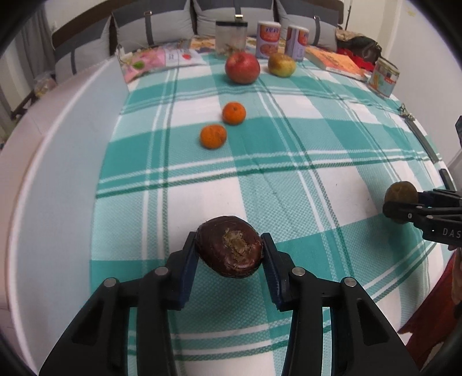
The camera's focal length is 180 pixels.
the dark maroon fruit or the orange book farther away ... The orange book.
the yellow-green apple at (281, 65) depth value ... 12 in.
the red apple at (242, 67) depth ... 10 in.
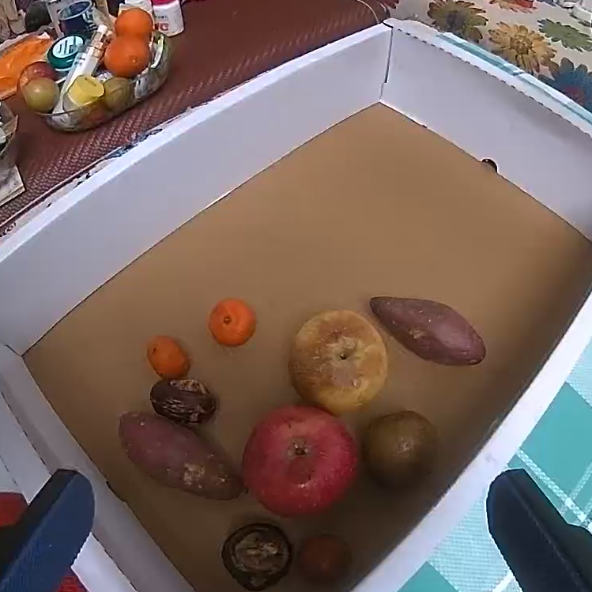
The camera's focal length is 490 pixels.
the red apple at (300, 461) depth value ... 10 in.
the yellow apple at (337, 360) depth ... 12 in.
